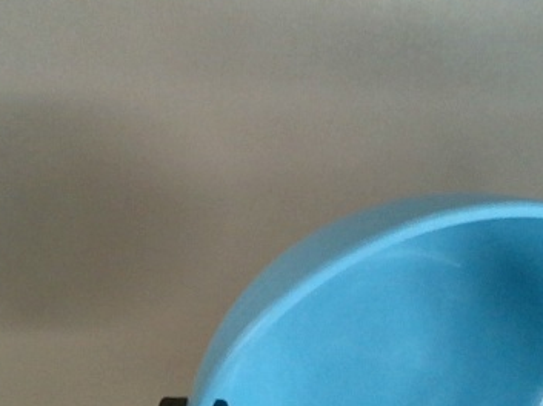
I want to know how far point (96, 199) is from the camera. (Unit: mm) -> Maybe 345mm.
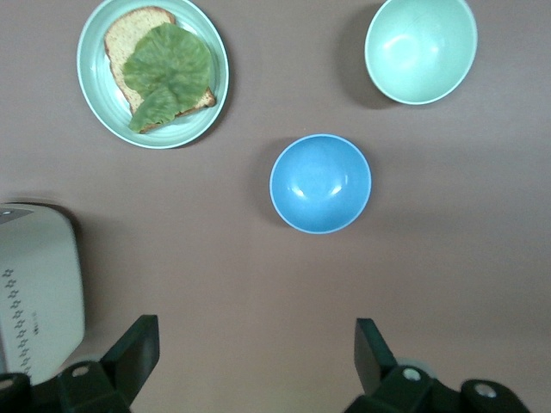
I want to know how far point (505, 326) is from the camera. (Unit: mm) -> Maybe 559mm.
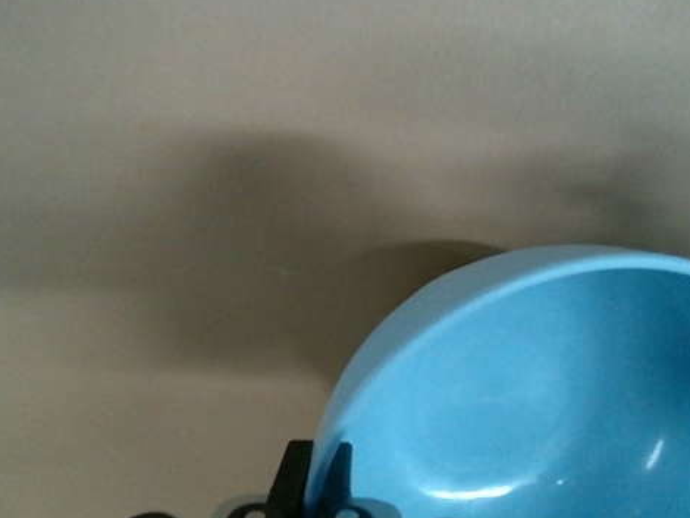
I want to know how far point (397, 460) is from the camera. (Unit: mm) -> Maybe 187mm.
